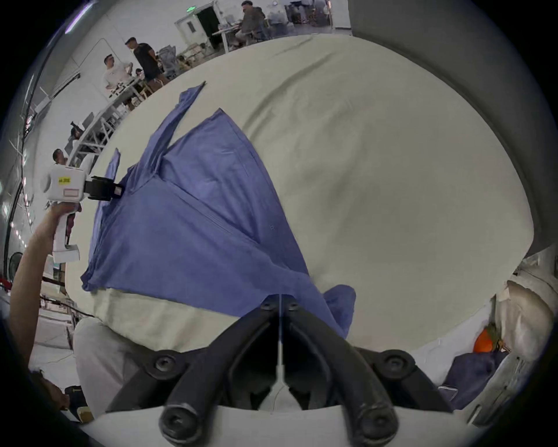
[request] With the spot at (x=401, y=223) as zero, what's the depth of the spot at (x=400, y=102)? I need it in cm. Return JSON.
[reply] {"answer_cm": 4.4}
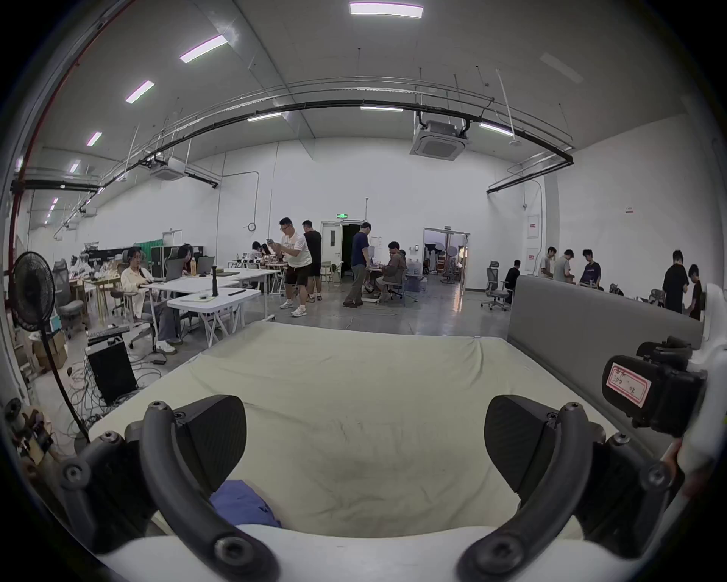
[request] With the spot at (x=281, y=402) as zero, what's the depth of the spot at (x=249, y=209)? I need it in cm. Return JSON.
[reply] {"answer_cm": 632.6}
